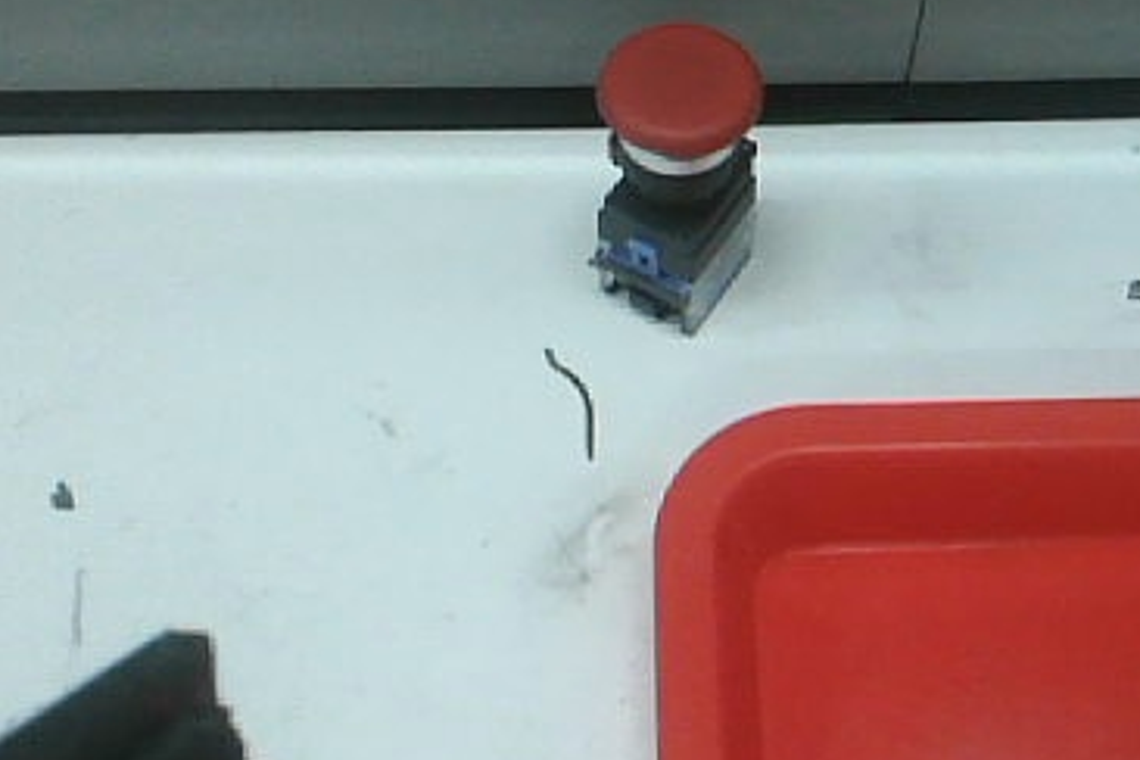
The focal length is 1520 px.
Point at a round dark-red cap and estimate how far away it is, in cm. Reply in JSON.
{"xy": [683, 85], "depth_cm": 34.8}
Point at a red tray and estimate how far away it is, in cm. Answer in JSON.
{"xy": [945, 621], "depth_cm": 36.1}
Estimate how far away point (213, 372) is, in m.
0.392
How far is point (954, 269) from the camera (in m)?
0.417
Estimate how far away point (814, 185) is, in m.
0.432
